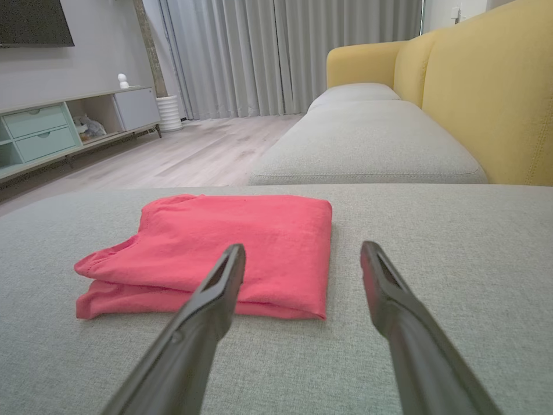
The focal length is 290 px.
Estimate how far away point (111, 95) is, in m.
2.332
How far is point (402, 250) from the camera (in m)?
0.278
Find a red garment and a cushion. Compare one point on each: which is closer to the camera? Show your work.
Red garment: pixel (147, 271), depth ≈ 23.5 cm
Cushion: pixel (361, 140), depth ≈ 72.2 cm
Comparison: 23.5 < 72.2
Closer to the camera: red garment
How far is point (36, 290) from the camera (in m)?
0.277
